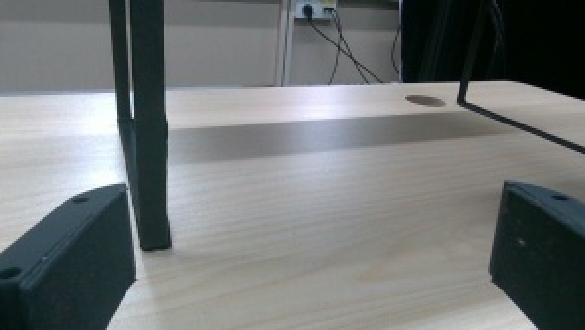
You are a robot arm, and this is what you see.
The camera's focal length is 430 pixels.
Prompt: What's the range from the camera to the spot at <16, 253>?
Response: 6.5 centimeters

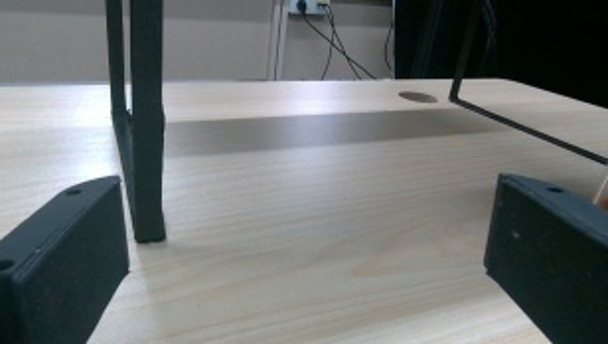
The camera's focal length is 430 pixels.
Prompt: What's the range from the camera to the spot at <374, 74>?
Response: 179.5 centimeters

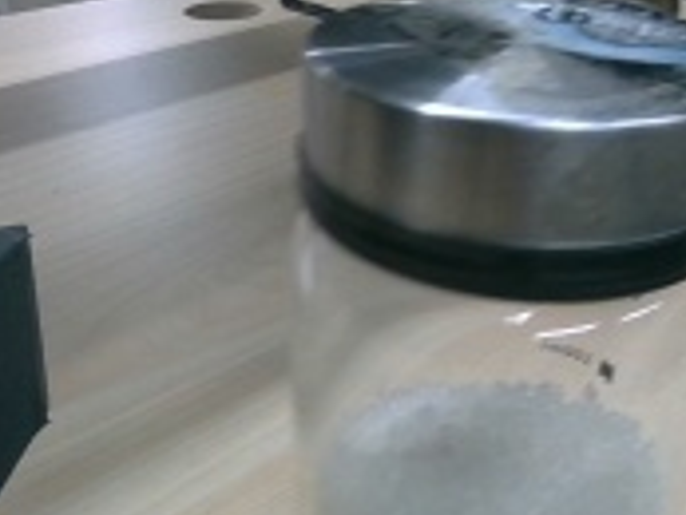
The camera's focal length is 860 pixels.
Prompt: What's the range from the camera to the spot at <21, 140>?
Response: 42.6 centimeters

